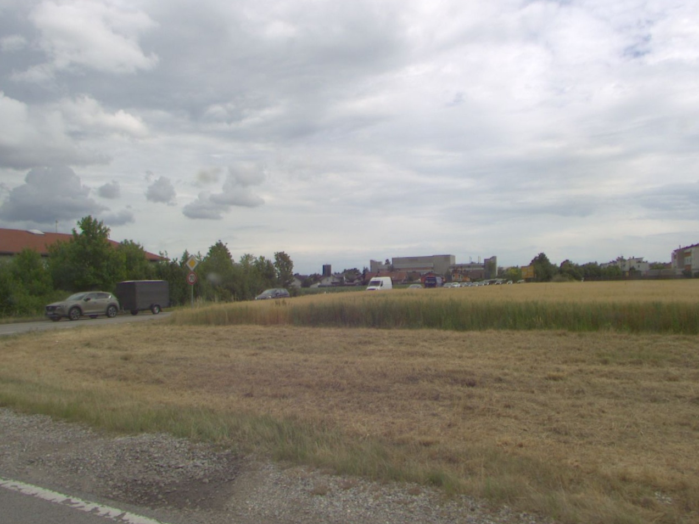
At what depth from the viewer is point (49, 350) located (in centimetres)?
1377

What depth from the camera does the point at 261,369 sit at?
1055 centimetres

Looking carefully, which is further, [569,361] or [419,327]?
[419,327]

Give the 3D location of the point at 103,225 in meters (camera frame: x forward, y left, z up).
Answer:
(48.68, 22.35, 3.21)

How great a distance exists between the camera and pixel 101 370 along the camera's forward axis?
10.1m

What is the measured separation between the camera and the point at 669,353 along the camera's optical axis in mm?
11968

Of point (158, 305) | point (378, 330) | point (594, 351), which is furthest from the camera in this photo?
point (158, 305)

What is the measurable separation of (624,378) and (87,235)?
151 ft

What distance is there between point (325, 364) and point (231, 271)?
54.6 meters

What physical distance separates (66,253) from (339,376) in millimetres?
44281

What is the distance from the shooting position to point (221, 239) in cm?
6369

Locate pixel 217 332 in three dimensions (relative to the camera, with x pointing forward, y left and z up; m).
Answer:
(18.27, 4.51, -2.32)

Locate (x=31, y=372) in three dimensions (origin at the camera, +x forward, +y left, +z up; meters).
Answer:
(9.76, 5.87, -1.97)

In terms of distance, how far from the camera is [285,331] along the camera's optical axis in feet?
58.9

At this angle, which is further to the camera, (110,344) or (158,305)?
(158,305)

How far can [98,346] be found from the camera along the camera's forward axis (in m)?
14.5

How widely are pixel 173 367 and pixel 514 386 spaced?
22.0 ft

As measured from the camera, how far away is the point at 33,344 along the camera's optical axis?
48.4ft

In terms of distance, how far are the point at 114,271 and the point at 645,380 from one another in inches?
1872

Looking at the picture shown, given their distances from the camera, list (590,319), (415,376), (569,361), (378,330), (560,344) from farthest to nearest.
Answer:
1. (378,330)
2. (590,319)
3. (560,344)
4. (569,361)
5. (415,376)

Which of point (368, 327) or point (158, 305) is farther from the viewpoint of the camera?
point (158, 305)

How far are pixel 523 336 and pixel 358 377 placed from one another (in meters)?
7.62

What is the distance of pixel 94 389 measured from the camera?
8273 mm
